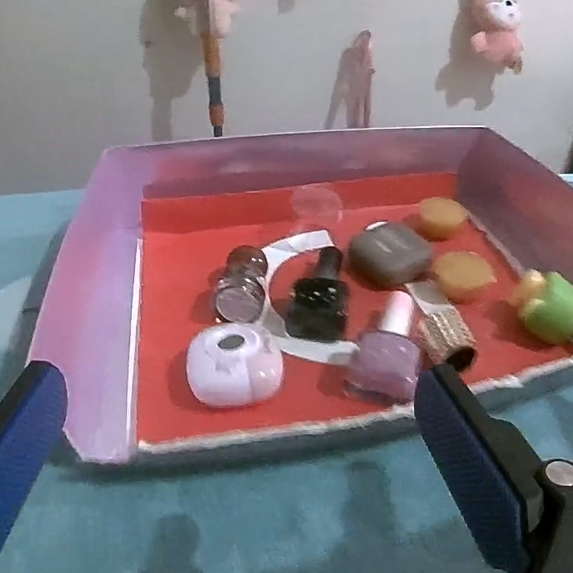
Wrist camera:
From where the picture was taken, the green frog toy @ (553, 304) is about 237 millimetres away.
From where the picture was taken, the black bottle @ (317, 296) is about 272 millimetres away.
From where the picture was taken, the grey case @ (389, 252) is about 311 millimetres away.
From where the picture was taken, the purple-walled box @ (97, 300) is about 262 millimetres away.
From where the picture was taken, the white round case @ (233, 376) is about 216 millimetres away.
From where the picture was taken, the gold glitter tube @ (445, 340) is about 234 millimetres away.
